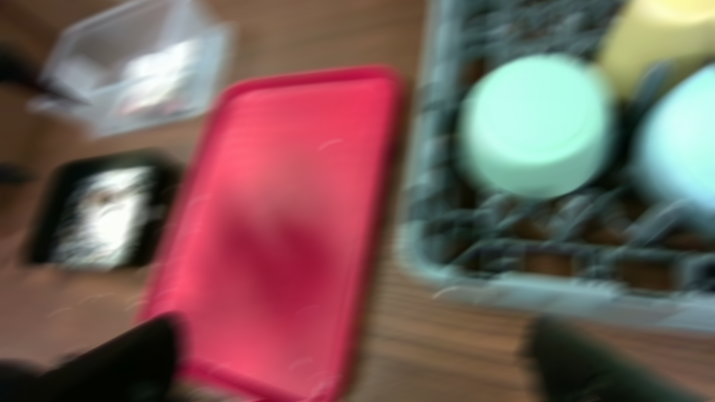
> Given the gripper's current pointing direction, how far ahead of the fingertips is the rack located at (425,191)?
around 19.8 cm
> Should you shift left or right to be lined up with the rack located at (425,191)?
right
